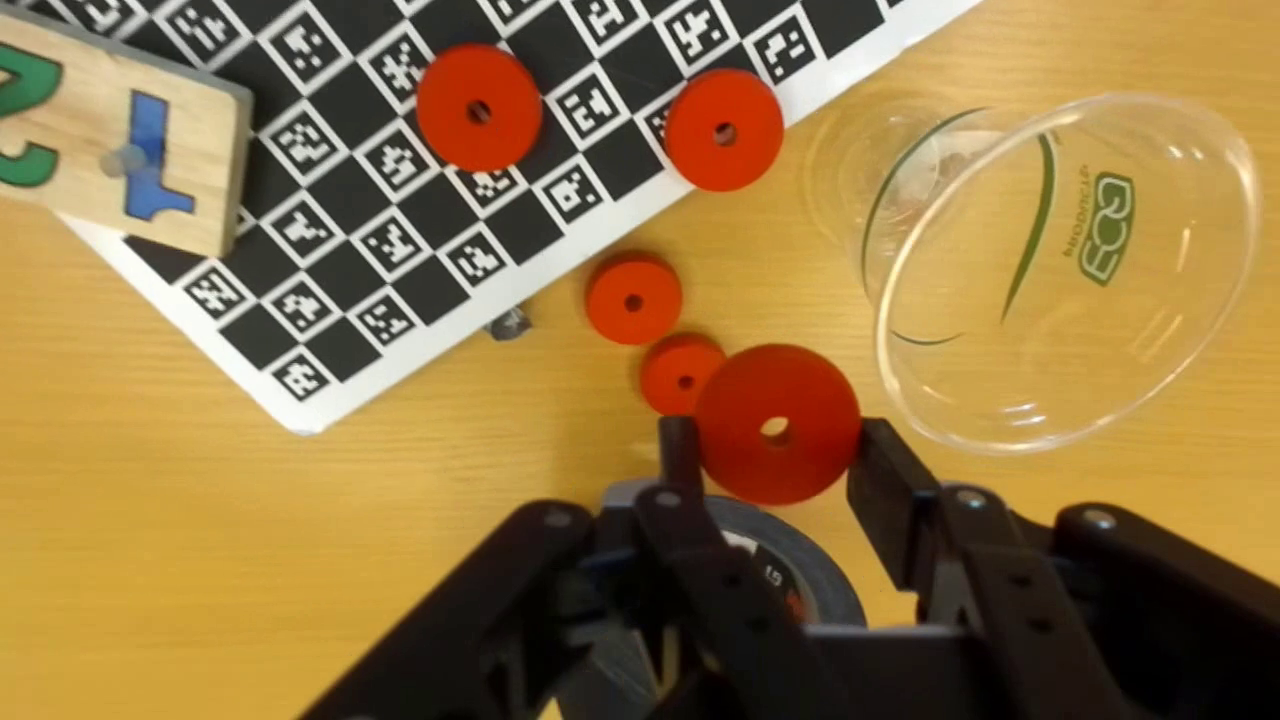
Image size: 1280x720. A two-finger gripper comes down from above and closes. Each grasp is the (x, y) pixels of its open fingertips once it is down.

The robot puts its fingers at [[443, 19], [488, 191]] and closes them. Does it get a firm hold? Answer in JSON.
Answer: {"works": true}

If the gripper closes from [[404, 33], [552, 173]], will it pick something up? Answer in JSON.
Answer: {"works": true}

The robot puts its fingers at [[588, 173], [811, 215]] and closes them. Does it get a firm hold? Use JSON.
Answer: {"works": false, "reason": "slips"}

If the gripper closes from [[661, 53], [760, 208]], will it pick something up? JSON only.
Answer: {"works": true}

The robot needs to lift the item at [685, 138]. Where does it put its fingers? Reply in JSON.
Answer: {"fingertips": [[656, 195], [790, 57]]}

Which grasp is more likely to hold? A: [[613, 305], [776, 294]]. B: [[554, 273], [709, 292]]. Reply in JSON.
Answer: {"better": "B", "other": "finger_hits_object"}

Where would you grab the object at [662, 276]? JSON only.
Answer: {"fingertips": [[559, 311], [705, 277]]}

